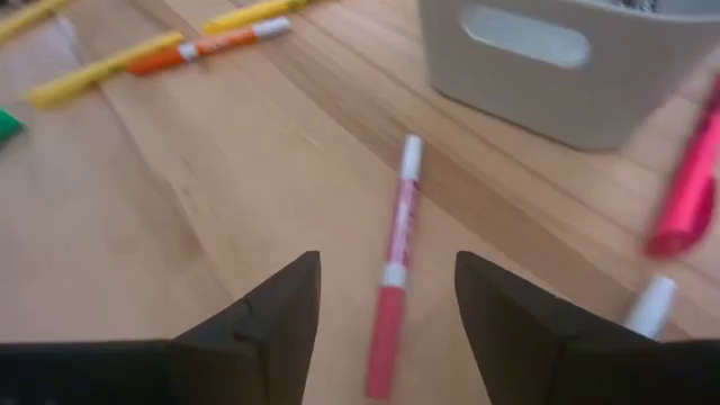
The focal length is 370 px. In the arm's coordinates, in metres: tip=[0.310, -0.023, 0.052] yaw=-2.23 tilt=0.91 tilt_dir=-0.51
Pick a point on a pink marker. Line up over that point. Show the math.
Pink marker: pixel (686, 191)
Spot straight below the gripper: (409, 320)
Error right in the image ≈ 0.131 m
Error up in the image ≈ 0.050 m
Image right, in the arm's axes = (cos(yaw), sin(yaw)) = (cos(-2.23), sin(-2.23)) = (-0.612, -0.790)
Image up, in the arm's axes = (-sin(yaw), cos(yaw)) = (0.790, -0.612)
Move = error right × image right + error up × image up = 0.131 × (-0.612, -0.790) + 0.050 × (0.790, -0.612) = (-0.041, -0.134) m
Target = tip + move = (0.310, -0.023) + (-0.041, -0.134) = (0.269, -0.157) m
Length of the move = √((-0.041)² + (-0.134)²) = 0.140 m
Lined up already (within 0.02 m)? 0.140 ≥ 0.02, so no
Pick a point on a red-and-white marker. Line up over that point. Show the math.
Red-and-white marker: pixel (394, 276)
Spot straight below the gripper: (409, 320)
Error right in the image ≈ -0.004 m
Error up in the image ≈ 0.018 m
Image right, in the arm's axes = (cos(yaw), sin(yaw)) = (cos(-2.23), sin(-2.23)) = (-0.612, -0.790)
Image up, in the arm's axes = (-sin(yaw), cos(yaw)) = (0.790, -0.612)
Move = error right × image right + error up × image up = -0.004 × (-0.612, -0.790) + 0.018 × (0.790, -0.612) = (0.017, -0.008) m
Target = tip + move = (0.310, -0.023) + (0.017, -0.008) = (0.327, -0.031) m
Length of the move = √(0.017² + (-0.008)²) = 0.019 m
Lined up already (within 0.02 m)? 0.019 < 0.02, so yes
